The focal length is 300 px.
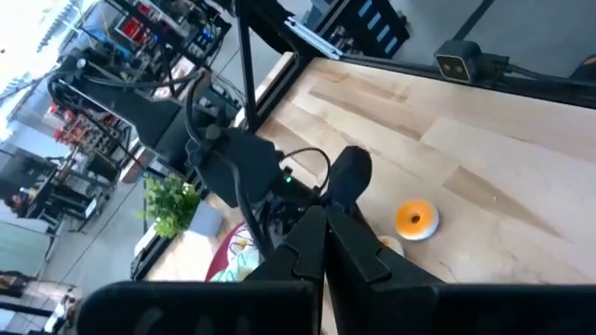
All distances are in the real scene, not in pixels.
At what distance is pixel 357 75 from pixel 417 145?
0.243 metres

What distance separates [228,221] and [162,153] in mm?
355

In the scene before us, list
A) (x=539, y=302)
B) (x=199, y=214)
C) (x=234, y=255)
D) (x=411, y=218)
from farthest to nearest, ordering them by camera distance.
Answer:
1. (x=199, y=214)
2. (x=234, y=255)
3. (x=411, y=218)
4. (x=539, y=302)

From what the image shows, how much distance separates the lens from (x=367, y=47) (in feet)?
2.604

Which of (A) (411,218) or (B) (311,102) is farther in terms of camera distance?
(B) (311,102)

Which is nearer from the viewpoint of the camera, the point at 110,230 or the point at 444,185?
the point at 444,185

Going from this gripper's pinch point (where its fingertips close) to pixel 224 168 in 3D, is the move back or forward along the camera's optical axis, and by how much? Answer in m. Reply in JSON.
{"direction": "forward", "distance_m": 0.143}

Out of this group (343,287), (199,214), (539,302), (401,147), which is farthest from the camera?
(199,214)

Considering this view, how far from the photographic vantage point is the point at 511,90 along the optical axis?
0.347 metres

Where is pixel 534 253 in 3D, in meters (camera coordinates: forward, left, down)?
(0.260, -0.204, 0.073)

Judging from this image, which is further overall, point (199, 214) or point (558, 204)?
point (199, 214)

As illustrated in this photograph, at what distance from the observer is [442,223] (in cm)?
32.8

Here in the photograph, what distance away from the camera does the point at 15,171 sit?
14.921 ft

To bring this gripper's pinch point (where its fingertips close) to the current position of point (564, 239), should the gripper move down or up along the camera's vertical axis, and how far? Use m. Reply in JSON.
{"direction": "down", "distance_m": 0.039}

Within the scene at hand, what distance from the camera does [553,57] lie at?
941mm

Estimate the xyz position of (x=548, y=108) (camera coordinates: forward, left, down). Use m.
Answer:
(0.311, -0.260, -0.065)

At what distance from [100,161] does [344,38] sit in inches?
225.31

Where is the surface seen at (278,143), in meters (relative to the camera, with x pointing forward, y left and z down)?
(0.663, 0.047, -0.058)

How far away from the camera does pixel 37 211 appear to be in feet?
15.477

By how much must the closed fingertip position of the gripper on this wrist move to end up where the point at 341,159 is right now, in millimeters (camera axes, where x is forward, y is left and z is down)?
(211, -33, -30)

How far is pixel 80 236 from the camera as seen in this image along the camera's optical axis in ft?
17.003

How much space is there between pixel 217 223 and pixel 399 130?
1.390ft

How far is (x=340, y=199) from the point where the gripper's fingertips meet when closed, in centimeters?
18.6

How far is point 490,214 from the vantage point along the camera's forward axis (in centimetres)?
29.9

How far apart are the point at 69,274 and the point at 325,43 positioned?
19.572ft

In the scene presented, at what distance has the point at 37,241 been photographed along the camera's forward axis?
15.127ft

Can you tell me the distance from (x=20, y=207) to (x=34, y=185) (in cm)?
37.7
